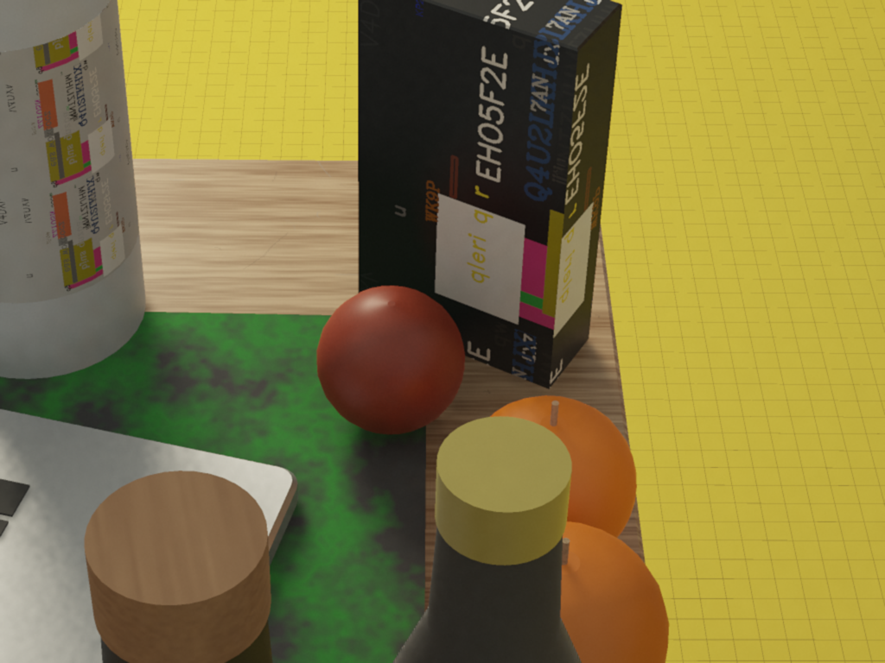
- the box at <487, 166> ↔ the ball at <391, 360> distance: 82 millimetres
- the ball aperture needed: 56 millimetres
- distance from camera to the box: 744 millimetres
